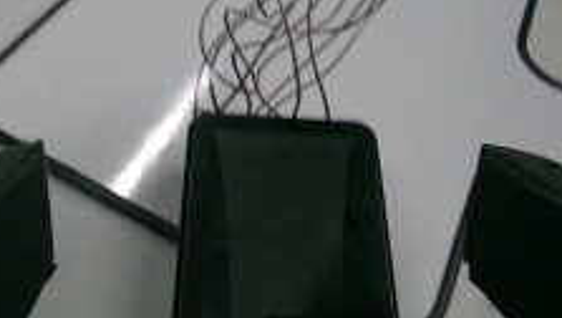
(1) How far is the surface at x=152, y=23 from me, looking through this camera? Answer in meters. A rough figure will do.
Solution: About 0.20 m
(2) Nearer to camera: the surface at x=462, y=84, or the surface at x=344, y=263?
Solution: The surface at x=344, y=263
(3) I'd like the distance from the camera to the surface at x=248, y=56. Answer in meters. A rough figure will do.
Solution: About 0.20 m
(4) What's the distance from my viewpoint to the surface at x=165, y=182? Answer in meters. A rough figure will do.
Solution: About 0.17 m
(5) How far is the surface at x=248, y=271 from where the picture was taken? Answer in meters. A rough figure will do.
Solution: About 0.12 m
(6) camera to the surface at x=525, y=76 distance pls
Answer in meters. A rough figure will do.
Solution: About 0.22 m
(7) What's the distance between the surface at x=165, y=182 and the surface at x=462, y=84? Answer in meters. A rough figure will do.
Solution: About 0.12 m
